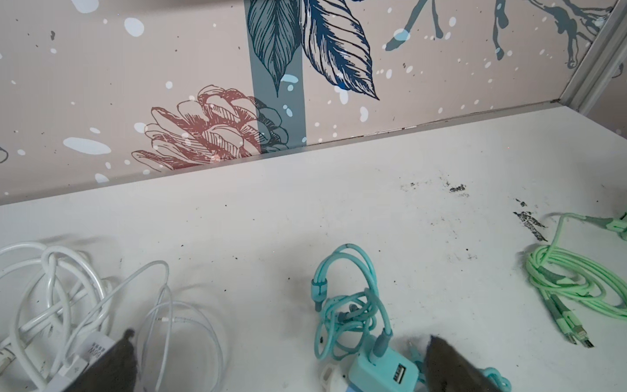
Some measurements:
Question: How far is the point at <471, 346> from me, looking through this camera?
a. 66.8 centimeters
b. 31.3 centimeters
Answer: b

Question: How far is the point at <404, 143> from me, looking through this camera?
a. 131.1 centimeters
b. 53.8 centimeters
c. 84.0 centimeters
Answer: b

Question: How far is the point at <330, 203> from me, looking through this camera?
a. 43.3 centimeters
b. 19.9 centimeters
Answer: a

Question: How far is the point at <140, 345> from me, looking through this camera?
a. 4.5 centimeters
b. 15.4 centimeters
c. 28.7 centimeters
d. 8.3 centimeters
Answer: c

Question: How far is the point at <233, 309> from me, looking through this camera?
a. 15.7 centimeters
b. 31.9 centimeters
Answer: b

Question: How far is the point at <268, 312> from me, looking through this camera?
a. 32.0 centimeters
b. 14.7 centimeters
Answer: a

